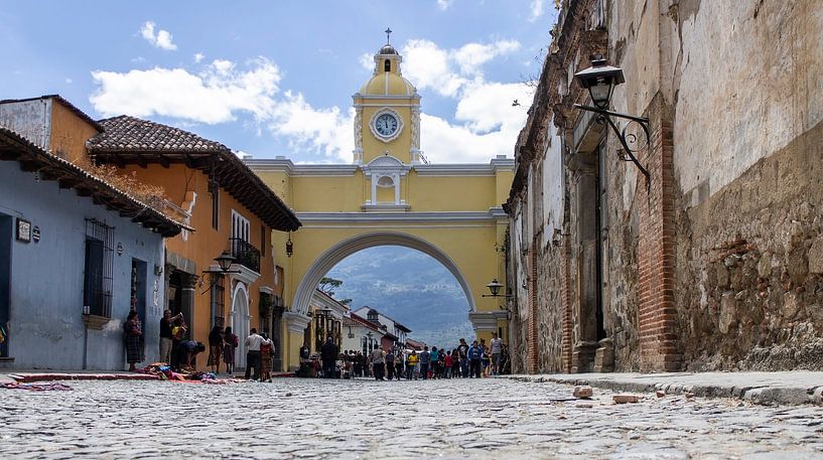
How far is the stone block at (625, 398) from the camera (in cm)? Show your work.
Endpoints: (612, 399), (639, 399)
Real size ≈ 15.7 cm
Size in the image = 639 − 612 = 27 px
Focal length ≈ 1040 px
Distance from the camera = focal length × real size / size in the image = 1040 × 15.7 / 27 = 604.7 cm
